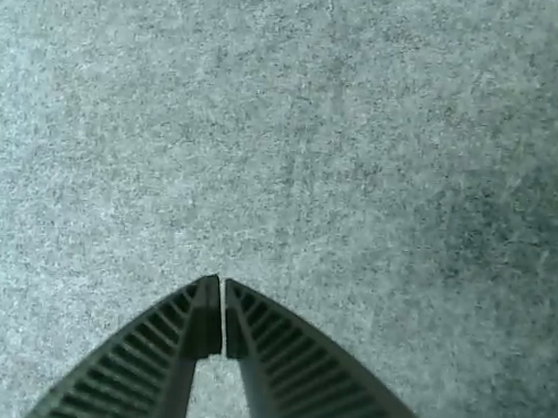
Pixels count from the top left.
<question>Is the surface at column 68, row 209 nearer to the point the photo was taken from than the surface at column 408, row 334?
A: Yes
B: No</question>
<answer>B</answer>
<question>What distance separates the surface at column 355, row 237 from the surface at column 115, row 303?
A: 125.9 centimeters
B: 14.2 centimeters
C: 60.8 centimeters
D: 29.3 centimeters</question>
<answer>B</answer>
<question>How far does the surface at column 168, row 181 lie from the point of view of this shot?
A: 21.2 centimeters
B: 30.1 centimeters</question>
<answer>B</answer>
